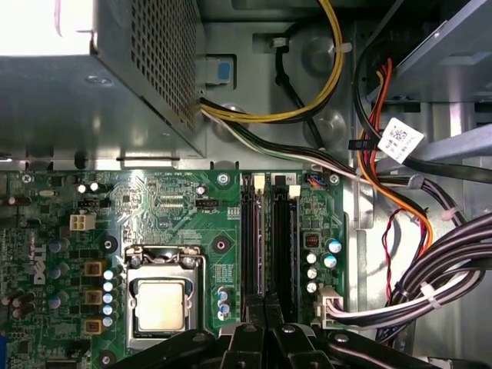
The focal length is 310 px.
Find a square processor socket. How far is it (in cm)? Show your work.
Location: (161, 299)
Edges: (160, 280), (160, 331)
Size in the image = 331 - 280 = 51 px
Physical size ≈ 3.2 cm
Depth = focal length * physical size / size in the image = 310 * 3.2 / 51 = 19.5 cm
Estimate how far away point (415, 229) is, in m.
0.210
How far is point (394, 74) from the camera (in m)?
0.167
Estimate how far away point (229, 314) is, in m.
0.196
